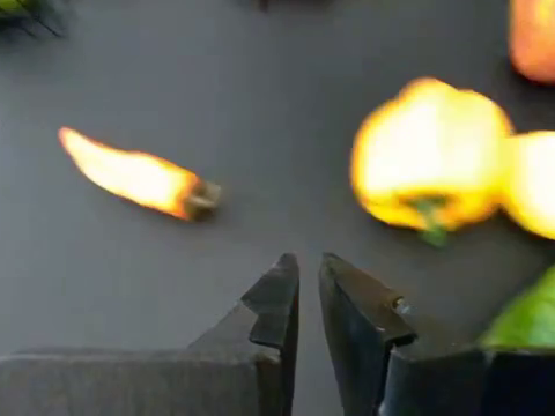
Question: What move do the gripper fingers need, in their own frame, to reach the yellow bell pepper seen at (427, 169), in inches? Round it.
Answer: Shift 3 inches to the right, 1 inch up and 3 inches forward.

